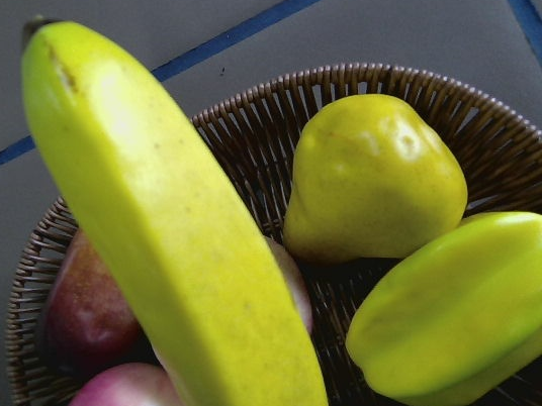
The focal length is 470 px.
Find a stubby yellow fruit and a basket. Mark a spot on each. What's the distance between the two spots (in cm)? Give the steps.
Stubby yellow fruit: at (378, 184), depth: about 18.2 cm
Basket: at (251, 129), depth: about 25.3 cm
Gap in the image plane: about 5.5 cm
Depth gap = 25.3 - 18.2 = 7.1 cm
Straight-line distance = sqrt(gap in the image plane^2 + depth gap^2) = sqrt(5.5^2 + 7.1^2) = 9.0 cm
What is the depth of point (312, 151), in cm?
20.1
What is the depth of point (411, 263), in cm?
19.3
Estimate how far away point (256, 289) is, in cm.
10.9
